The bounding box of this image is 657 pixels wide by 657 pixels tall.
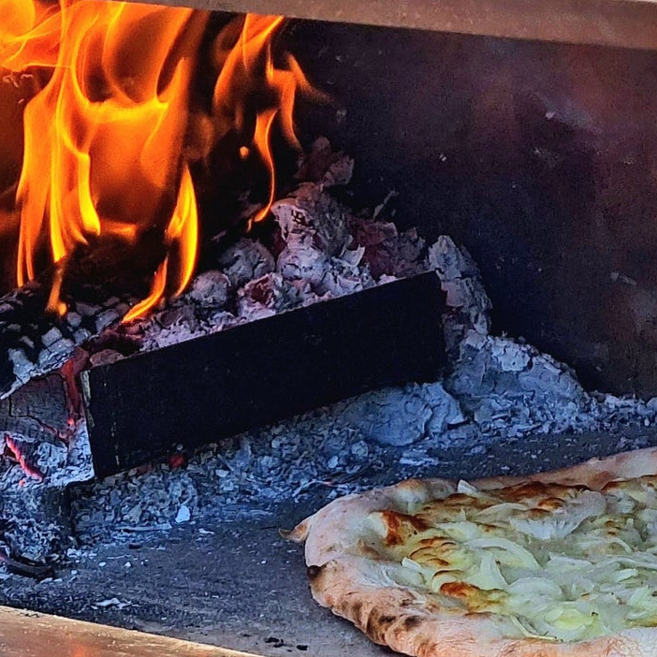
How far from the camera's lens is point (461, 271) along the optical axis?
3358 millimetres

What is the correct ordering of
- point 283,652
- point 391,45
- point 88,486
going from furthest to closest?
1. point 391,45
2. point 88,486
3. point 283,652

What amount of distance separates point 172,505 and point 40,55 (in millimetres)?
715

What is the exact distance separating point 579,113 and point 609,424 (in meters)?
0.54

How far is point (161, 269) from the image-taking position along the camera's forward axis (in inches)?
122

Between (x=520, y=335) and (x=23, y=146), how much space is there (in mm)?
954

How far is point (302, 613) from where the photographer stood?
2.43 metres

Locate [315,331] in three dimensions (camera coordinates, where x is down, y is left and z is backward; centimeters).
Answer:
(1, 2, -299)

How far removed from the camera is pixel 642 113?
3152 millimetres

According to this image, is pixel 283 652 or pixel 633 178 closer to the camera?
pixel 283 652

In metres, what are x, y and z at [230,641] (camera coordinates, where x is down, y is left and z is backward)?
(0.38, 0.12, -2.33)

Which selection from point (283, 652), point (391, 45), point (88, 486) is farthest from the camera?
point (391, 45)

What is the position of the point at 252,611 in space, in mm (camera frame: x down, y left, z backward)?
(364, 98, -2440)

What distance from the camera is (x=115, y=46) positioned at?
10.1 ft

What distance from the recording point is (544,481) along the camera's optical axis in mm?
2865

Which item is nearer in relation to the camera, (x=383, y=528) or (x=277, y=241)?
(x=383, y=528)

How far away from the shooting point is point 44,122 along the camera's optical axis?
296 cm

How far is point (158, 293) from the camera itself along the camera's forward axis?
3.05 m

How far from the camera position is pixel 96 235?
121 inches

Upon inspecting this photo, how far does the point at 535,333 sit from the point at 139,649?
135cm

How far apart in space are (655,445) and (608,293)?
32 cm

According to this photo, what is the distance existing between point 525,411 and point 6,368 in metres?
0.93

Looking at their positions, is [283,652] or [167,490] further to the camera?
[167,490]
